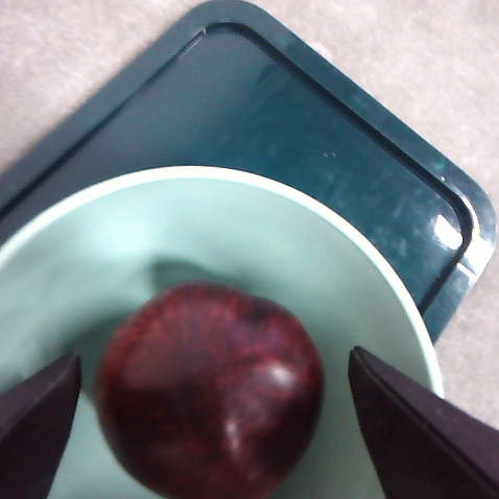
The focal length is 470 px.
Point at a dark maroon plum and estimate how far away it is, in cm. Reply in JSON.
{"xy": [209, 389], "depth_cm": 10.8}
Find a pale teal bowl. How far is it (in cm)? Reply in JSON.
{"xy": [62, 279], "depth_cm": 13.8}
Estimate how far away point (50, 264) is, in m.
0.130
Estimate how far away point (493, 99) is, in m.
0.227
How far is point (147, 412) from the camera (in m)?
0.110
